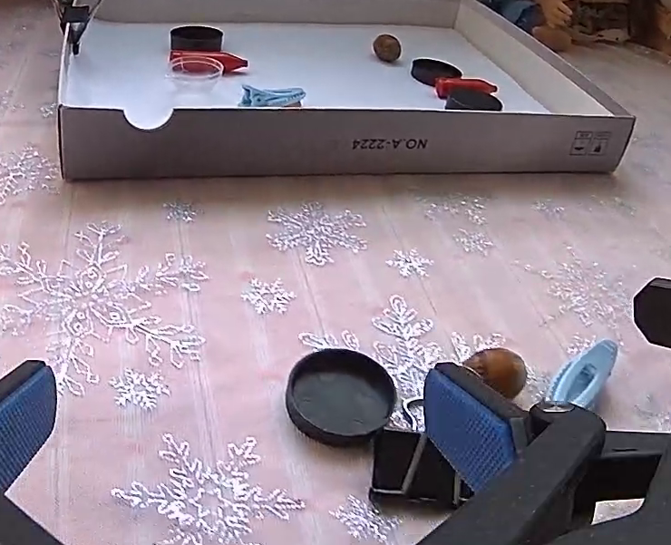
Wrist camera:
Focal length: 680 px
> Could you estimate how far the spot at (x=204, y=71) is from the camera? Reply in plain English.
Depth: 38.1 centimeters.
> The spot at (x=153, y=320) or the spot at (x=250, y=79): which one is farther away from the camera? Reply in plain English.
the spot at (x=250, y=79)
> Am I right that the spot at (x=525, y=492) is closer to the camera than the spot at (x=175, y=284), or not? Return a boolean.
True
